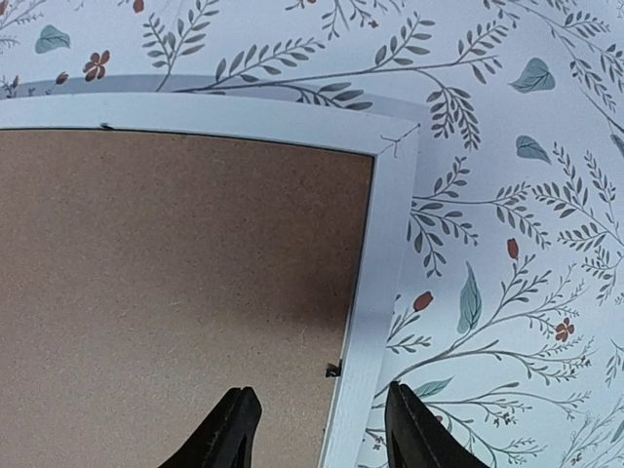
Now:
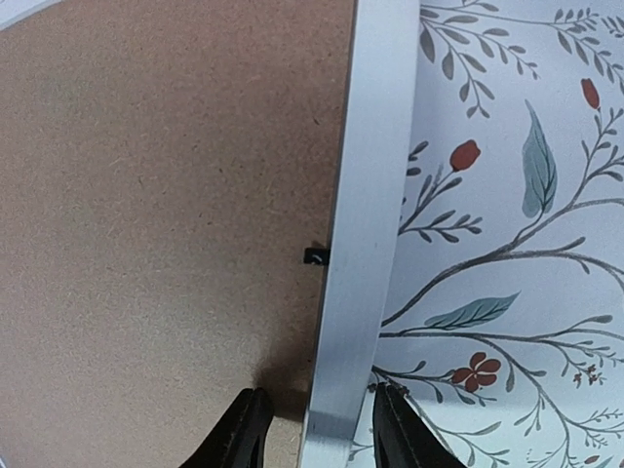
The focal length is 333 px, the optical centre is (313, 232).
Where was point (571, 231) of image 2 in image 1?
[489, 337]
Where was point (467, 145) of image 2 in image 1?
[425, 295]
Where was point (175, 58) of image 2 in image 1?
[226, 233]
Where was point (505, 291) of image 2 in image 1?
[444, 376]
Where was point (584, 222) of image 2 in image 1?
[499, 331]
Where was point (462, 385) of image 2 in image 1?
hidden
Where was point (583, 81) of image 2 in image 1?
[509, 241]
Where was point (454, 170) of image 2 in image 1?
[415, 310]
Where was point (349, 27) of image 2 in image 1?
[360, 228]
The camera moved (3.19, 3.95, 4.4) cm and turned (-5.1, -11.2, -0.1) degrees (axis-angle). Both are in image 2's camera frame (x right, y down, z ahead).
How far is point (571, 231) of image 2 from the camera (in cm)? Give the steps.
Match in image 1: (489, 337)
Lens distortion: too large to triangulate
Depth by eye ≈ 8.0 cm
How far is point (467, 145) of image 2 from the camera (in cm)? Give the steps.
Match in image 1: (425, 295)
Lens distortion: too large to triangulate
Depth by eye ≈ 8.3 cm
